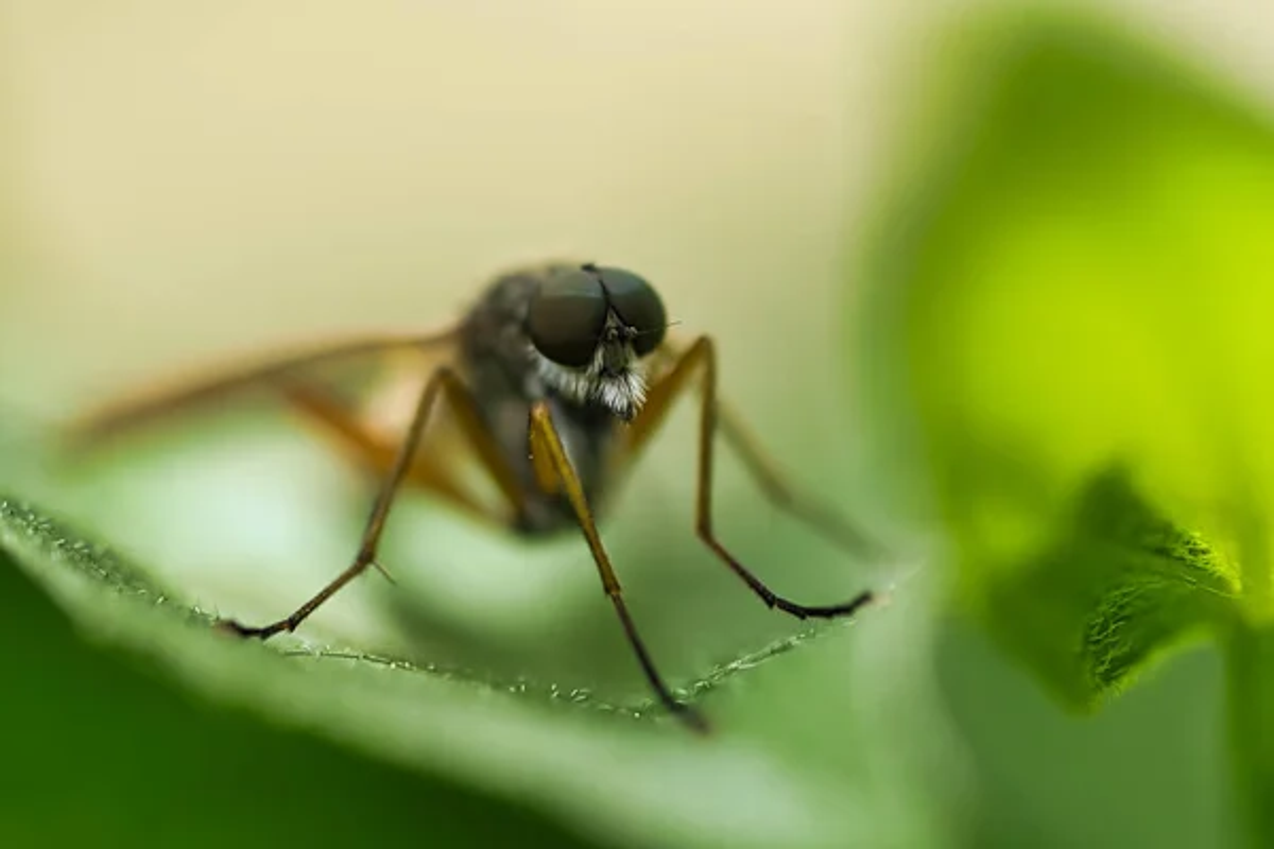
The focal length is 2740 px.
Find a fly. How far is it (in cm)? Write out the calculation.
Pixel: (517, 423)
Endpoints: (77, 423), (867, 544)
Apparent size = √((867 − 77)² + (544 − 423)²) = 799 px
Actual size ≈ 1.2 cm
Distance = focal length × actual size ÷ apparent size = 2740 × 1.2 ÷ 799 = 4.1 cm
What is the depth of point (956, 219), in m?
0.04
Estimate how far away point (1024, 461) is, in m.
0.03
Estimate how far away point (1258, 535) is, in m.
0.03
